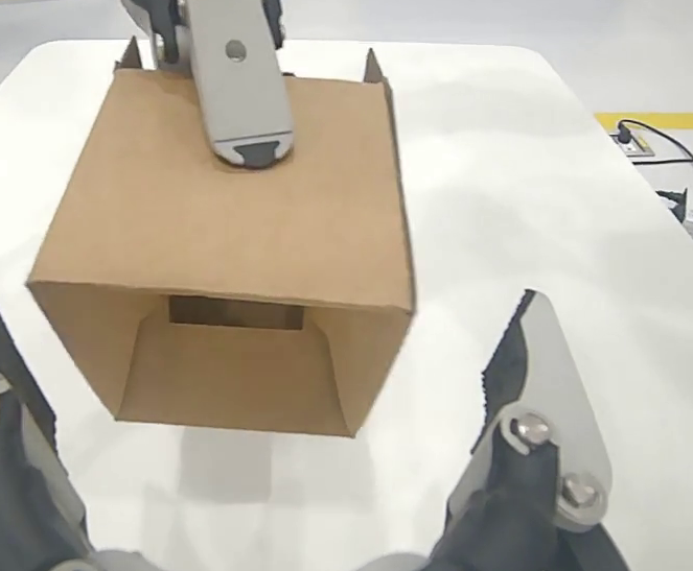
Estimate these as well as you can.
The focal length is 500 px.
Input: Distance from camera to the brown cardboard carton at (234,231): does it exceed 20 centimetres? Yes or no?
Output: No.
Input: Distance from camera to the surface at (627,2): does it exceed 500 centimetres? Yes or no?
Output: No.
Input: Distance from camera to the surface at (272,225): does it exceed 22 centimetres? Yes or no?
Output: No.
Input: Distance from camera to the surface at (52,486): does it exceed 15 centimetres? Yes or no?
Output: No.
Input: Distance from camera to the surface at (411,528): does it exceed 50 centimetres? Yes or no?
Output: No.
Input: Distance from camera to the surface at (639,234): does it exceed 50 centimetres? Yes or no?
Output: No.
